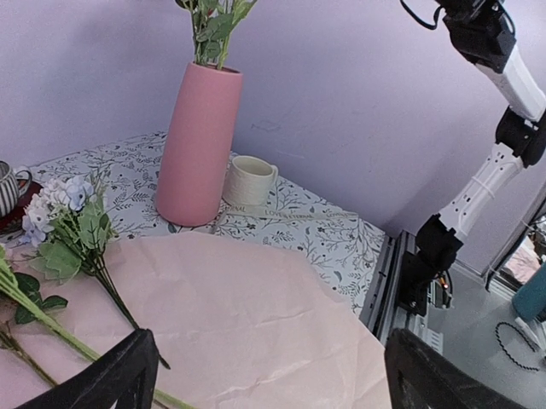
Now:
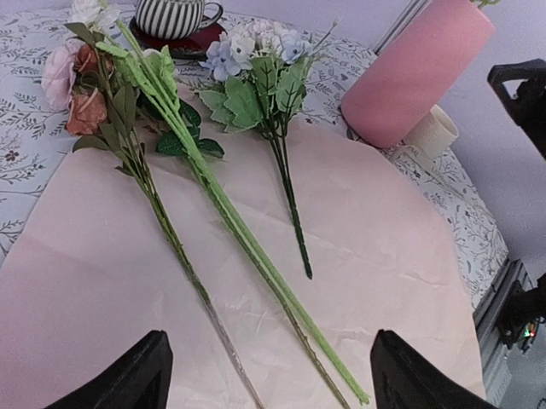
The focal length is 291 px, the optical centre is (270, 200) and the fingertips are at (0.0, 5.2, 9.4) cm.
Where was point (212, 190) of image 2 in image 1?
[64, 336]
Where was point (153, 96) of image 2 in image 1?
out of view
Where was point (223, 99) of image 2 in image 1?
[45, 261]
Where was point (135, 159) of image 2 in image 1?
[5, 336]
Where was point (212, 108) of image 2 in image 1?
[43, 271]
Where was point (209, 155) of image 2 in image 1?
[54, 309]
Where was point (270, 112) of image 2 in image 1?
[84, 254]
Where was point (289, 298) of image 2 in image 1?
[153, 392]
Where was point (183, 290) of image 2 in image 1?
out of view
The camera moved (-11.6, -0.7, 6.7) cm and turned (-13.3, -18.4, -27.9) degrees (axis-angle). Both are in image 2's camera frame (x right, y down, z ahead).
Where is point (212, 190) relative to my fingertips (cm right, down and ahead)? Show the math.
Match in image 1: (64, 336)
Lens distortion: too large to triangulate
Estimated depth ≈ 26.0 cm
Right of the camera = (x - centre x) · depth / focal length = (212 - 270) · 26.0 / 291 = -5.2 cm
Down from the camera = (y - centre y) · depth / focal length = (190 - 200) · 26.0 / 291 = -0.9 cm
Offset = (right, down, depth) - fingertips = (-5.2, -0.9, 26.0) - (0.0, 5.2, 9.4) = (-5.2, -6.1, 16.6) cm
Between the fingers? no
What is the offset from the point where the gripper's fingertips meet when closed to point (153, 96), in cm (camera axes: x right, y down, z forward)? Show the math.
Match in image 1: out of view, so can't triangulate
Estimated depth ≈ 24.9 cm
Right of the camera ≈ -11.0 cm
Down from the camera ≈ -9.9 cm
Offset = (right, down, depth) - fingertips = (-11.0, -9.9, 24.9) - (0.0, 5.2, 9.4) = (-11.0, -15.1, 15.5) cm
Between the fingers? no
